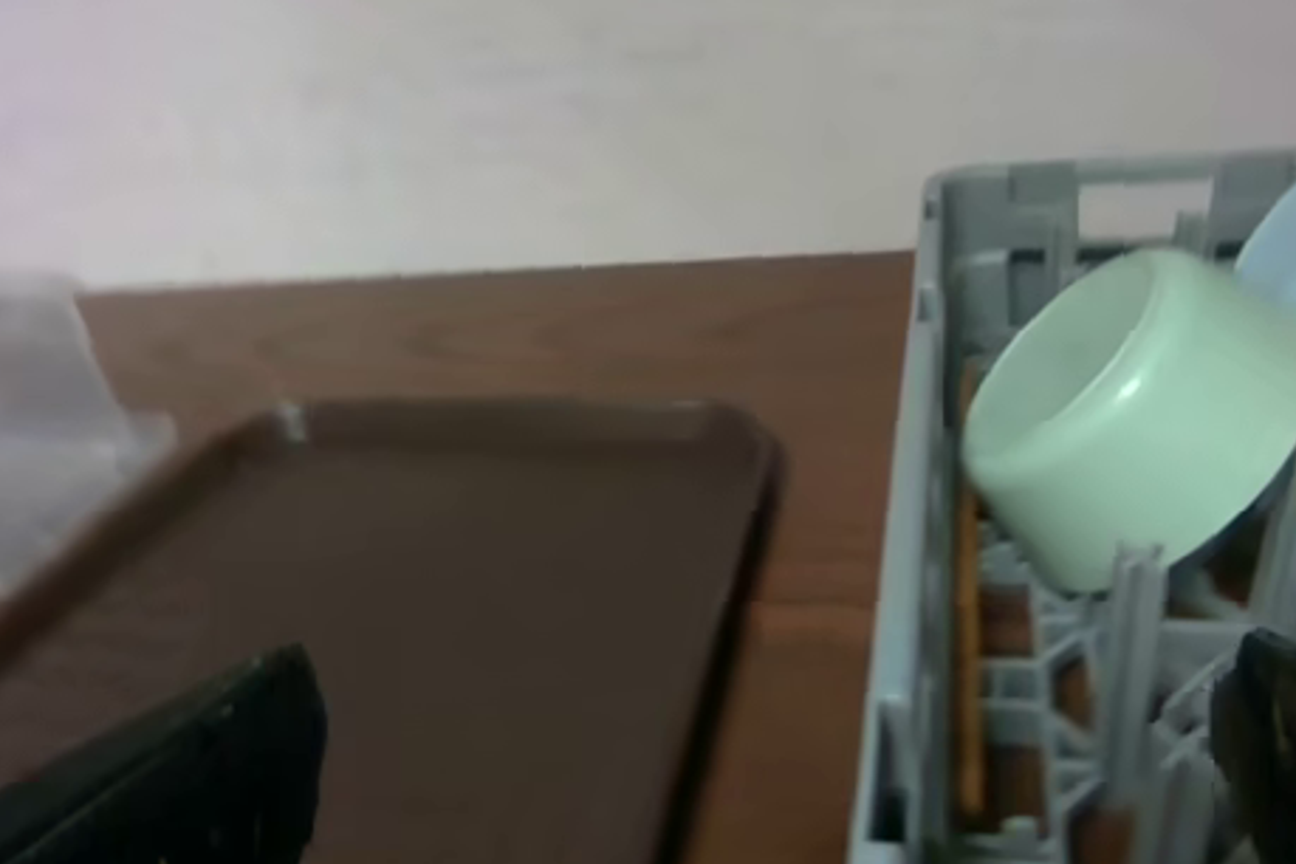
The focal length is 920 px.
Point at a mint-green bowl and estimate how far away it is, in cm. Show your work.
Position in the image: (1147, 396)
Endpoints: (1011, 529), (1264, 299)
Apparent size = √((1264 - 1011)² + (529 - 299)²) = 342 px
Real size ≈ 10.0 cm
Depth = focal length × real size / apparent size = 920 × 10.0 / 342 = 26.9 cm
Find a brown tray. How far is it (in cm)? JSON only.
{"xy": [489, 546], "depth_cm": 39.1}
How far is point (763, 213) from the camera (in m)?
0.608
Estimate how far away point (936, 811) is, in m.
0.198
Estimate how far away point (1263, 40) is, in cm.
50.8
